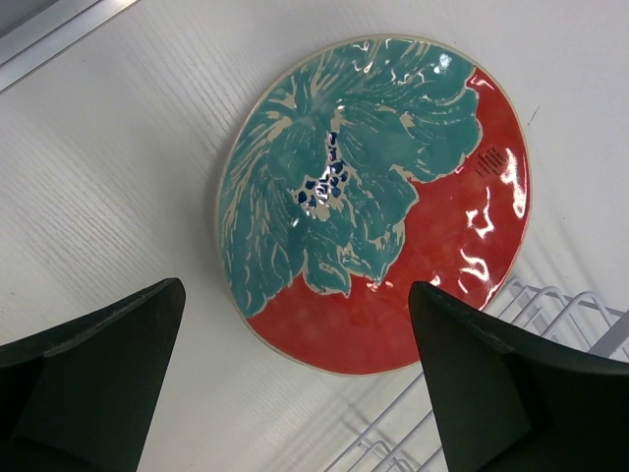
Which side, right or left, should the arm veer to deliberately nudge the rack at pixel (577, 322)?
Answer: right
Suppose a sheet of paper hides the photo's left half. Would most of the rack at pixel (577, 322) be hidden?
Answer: no
